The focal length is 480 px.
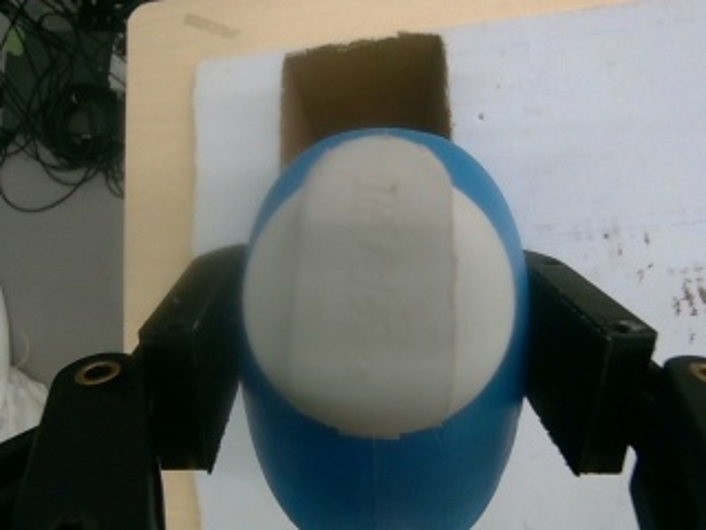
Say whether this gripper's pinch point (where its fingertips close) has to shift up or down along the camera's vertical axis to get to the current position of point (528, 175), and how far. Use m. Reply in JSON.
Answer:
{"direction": "up", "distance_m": 0.086}

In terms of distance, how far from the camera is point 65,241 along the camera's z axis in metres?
1.223

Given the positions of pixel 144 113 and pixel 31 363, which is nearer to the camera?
pixel 144 113

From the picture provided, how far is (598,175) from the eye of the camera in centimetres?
42.3

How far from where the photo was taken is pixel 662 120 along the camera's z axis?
0.425 metres

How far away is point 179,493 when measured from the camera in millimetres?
428

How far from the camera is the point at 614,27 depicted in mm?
440

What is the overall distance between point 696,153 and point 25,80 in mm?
1440

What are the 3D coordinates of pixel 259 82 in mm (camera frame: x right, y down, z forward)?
(-95, -184, 478)

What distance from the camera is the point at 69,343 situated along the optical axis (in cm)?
118.9

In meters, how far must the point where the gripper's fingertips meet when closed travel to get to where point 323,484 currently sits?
0.045

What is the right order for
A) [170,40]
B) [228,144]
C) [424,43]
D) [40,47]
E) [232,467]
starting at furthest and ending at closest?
[40,47]
[170,40]
[228,144]
[232,467]
[424,43]

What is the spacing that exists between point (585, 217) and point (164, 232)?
1.303ft

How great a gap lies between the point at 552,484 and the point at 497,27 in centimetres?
40.4

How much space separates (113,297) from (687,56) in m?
1.208

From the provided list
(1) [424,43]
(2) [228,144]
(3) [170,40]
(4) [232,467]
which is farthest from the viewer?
(3) [170,40]

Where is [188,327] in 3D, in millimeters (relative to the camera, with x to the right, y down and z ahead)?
(-25, 10, 72)

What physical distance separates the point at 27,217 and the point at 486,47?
128.2 centimetres

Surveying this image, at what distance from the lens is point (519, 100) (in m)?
0.440

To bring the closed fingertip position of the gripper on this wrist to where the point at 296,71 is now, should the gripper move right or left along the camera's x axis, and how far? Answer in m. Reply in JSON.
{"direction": "left", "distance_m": 0.040}

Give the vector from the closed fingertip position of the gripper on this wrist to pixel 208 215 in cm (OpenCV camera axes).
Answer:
(-14.7, -5.7, 35.3)

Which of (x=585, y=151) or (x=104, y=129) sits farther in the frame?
(x=104, y=129)

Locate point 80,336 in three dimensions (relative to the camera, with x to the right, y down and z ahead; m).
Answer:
(-0.699, 0.184, 1.187)

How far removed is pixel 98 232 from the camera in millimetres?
1213

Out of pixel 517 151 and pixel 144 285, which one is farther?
pixel 144 285

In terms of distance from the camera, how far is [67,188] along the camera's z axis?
124.1cm

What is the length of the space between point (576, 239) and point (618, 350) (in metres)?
0.377
